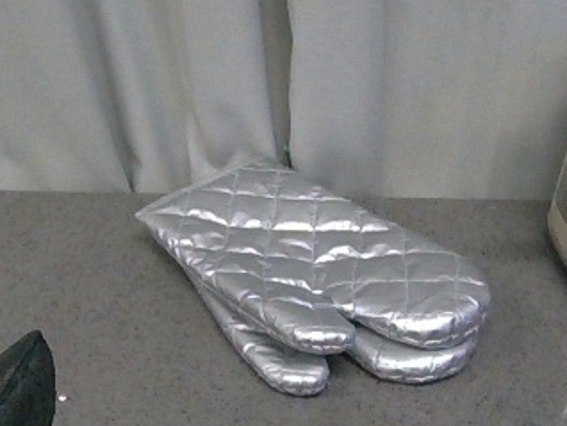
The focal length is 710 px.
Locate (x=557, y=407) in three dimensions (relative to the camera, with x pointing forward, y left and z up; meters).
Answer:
(0.474, -0.183, -0.130)

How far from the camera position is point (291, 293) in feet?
1.66

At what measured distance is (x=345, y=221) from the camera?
58.7cm

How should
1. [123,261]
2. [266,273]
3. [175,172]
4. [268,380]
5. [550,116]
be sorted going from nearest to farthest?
1. [268,380]
2. [266,273]
3. [123,261]
4. [550,116]
5. [175,172]

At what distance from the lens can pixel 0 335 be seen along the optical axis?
20.30 inches

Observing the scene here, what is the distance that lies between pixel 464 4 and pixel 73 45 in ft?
1.10

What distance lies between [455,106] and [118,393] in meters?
0.39

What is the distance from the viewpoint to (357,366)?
50.2 cm

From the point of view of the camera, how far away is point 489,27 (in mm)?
608

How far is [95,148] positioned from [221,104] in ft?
0.42

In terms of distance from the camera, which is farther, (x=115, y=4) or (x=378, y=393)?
(x=115, y=4)

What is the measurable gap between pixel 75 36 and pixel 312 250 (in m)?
0.27

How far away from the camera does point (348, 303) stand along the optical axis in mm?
501

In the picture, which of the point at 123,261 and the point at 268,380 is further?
the point at 123,261

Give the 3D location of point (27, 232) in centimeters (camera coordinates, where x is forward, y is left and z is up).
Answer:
(62.9, 22.7, -1.7)

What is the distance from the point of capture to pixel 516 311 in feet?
1.84

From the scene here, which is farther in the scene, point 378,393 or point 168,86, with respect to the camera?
point 168,86

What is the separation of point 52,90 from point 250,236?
22.8 centimetres

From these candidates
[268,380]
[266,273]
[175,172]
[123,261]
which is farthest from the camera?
[175,172]

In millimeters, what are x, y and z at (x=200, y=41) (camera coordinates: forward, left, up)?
(601, 70, 144)

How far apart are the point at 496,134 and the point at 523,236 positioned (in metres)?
0.10

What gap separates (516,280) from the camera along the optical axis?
59.3 cm

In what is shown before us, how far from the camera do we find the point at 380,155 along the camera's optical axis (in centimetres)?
67.6
